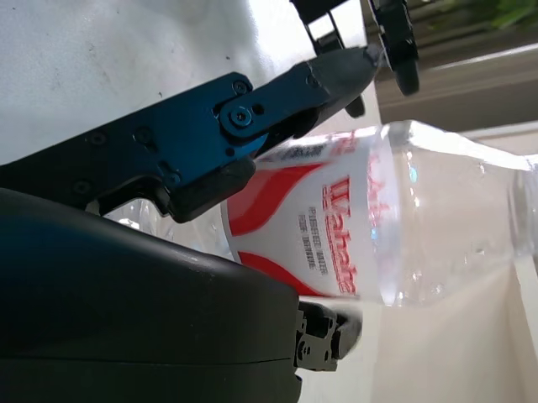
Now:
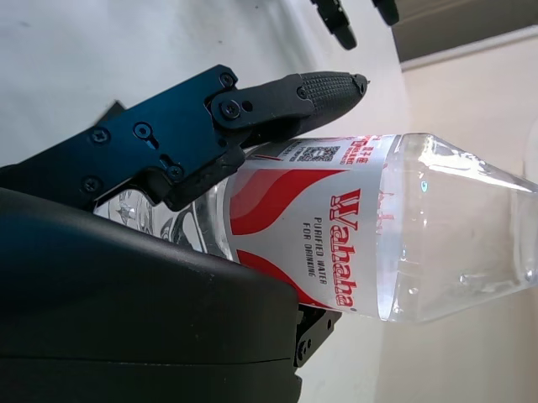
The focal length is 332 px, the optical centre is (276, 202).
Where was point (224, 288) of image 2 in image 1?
on the gripper
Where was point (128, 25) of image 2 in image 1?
out of view
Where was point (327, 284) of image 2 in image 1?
moved
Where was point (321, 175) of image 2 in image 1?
moved
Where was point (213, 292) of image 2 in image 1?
on the gripper
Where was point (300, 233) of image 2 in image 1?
moved
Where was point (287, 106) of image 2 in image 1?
moved
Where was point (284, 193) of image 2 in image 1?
moved
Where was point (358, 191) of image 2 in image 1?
moved
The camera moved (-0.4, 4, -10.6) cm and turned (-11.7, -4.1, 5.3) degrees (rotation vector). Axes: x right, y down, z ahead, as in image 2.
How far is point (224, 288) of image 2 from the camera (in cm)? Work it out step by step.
Match in image 1: it moves with the camera, so can't triangulate
Depth by eye ≈ 6.7 cm
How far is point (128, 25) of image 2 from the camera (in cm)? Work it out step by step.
Match in image 1: out of view, so can't triangulate
Depth by eye ≈ 19.3 cm
